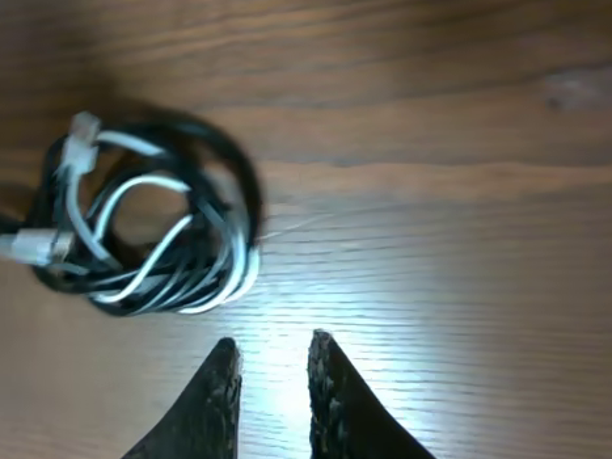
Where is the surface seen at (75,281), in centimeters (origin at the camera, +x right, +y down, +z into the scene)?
(-12.4, 2.8, 21.6)

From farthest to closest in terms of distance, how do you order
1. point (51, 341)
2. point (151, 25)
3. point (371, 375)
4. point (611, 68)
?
point (51, 341) → point (371, 375) → point (151, 25) → point (611, 68)

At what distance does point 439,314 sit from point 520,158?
0.251ft

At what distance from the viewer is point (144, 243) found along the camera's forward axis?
22.3 centimetres

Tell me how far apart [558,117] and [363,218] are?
0.086 m

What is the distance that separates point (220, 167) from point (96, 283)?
0.295 ft

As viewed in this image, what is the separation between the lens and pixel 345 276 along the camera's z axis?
0.682 ft

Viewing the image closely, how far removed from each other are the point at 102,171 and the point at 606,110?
0.228 metres

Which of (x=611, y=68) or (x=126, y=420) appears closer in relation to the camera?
(x=611, y=68)

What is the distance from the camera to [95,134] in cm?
18.9

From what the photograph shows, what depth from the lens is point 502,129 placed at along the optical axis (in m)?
0.181

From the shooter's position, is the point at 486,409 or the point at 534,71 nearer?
the point at 534,71

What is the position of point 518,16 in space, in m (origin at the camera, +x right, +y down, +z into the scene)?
(0.081, -0.082, 0.170)

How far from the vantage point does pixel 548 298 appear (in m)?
0.194

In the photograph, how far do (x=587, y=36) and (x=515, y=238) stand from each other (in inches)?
3.18

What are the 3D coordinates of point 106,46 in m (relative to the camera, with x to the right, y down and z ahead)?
(-0.099, -0.091, 0.200)

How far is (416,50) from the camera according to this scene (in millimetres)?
179

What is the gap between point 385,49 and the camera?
0.181 m

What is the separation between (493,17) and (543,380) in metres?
0.158

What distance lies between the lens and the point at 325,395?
0.271 ft

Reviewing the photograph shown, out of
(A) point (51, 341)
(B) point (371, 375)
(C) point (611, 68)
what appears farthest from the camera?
(A) point (51, 341)

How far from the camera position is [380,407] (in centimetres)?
6.9

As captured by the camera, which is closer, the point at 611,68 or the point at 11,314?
the point at 611,68
